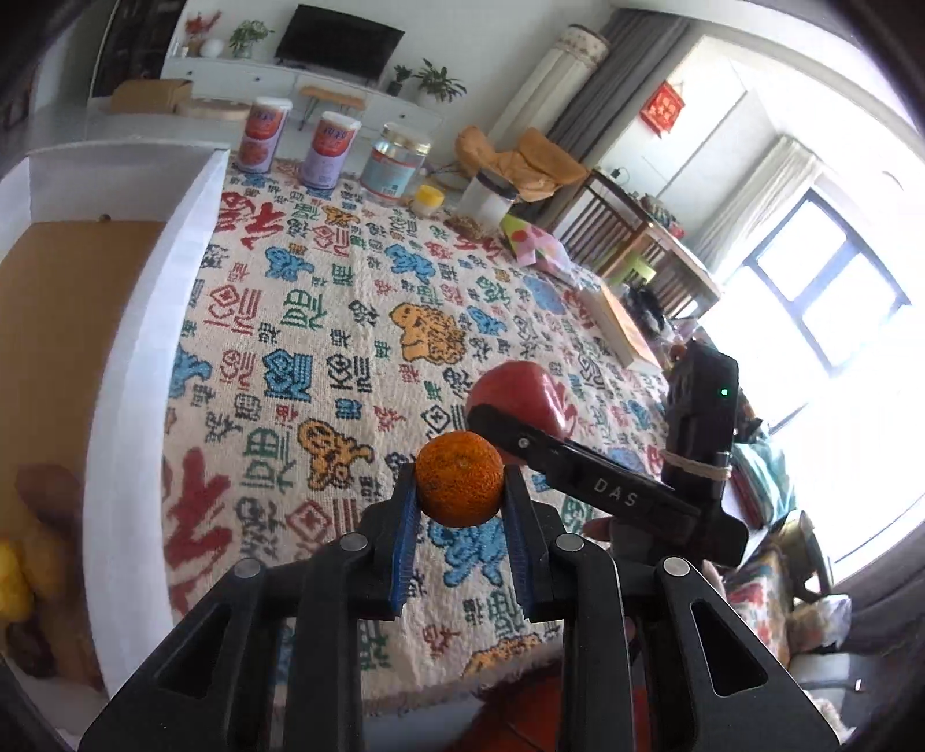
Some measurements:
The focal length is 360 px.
Input: At a constant speed, which of the big red fruit seen at (518, 387) or the small orange seen at (457, 468) would the camera reach later if heading straight for it?
Output: the big red fruit
Input: If an editor dragged the two together until they overlapped, respecting occlusion by depth, which of the small orange seen at (457, 468) or the big red fruit seen at (518, 387) would get covered?
Output: the big red fruit
